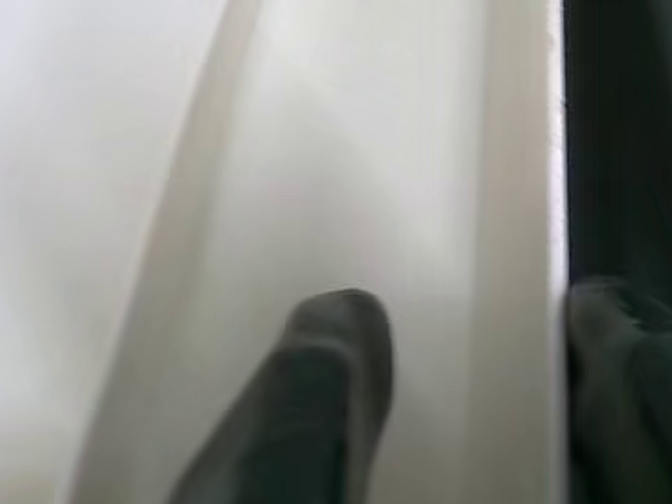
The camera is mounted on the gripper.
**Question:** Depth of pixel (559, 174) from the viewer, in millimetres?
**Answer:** 117 millimetres.

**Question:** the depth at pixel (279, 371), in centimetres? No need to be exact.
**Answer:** 7 centimetres.

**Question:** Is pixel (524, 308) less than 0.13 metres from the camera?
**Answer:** Yes.

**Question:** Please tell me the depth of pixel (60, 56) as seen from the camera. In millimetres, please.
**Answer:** 149 millimetres.

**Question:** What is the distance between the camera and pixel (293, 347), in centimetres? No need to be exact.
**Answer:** 8 centimetres.

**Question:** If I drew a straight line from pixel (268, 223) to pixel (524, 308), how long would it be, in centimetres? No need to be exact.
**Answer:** 5 centimetres.

